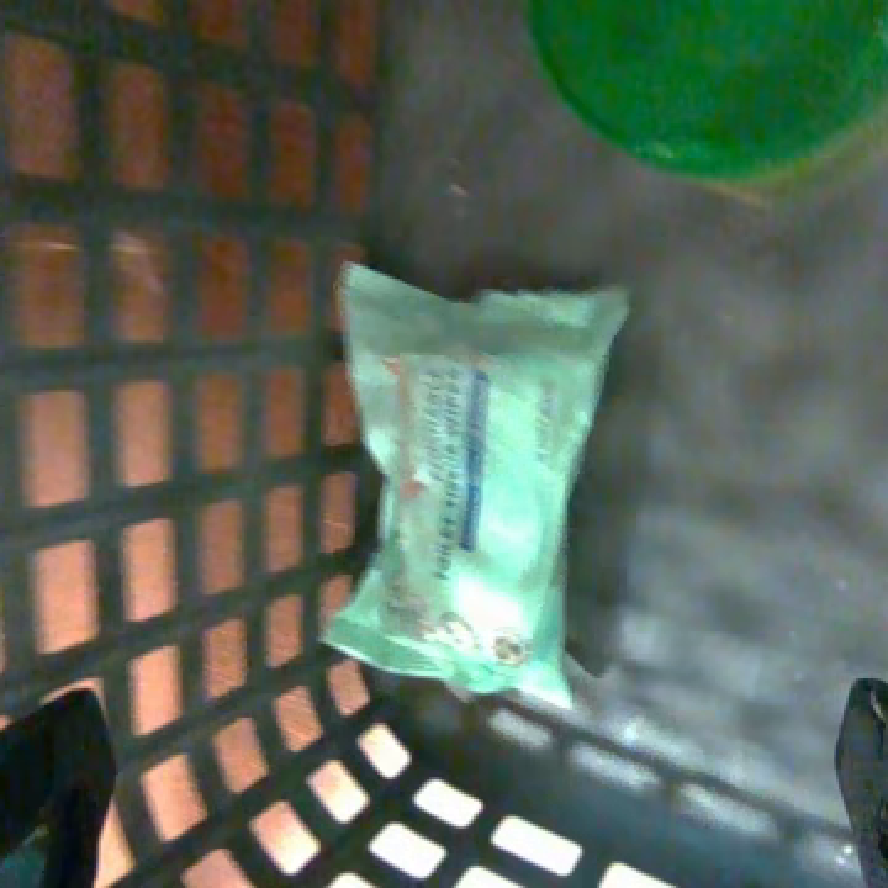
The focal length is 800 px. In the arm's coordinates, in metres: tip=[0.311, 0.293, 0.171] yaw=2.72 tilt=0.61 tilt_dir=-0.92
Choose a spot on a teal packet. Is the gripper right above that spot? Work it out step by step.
Teal packet: pixel (474, 371)
Going straight down, the gripper lands at: (760, 492)
Offset right in the picture ~ -0.068 m
Offset up in the picture ~ 0.032 m
Picture right, in the arm's axes = (cos(yaw), sin(yaw)) = (cos(2.72), sin(2.72)) = (-0.912, 0.409)
Picture up, in the arm's axes = (-sin(yaw), cos(yaw)) = (-0.409, -0.912)
Move = offset right * picture right + offset up * picture up = -0.068 * (-0.912, 0.409) + 0.032 * (-0.409, -0.912) = (0.049, -0.057) m
Goal = tip + move = (0.311, 0.293) + (0.049, -0.057) = (0.360, 0.236) m
Distance to move = sqrt(0.049**2 + (-0.057)**2) = 0.075 m
Lined up (within 0.02 m)? 0.075 >= 0.02, so no
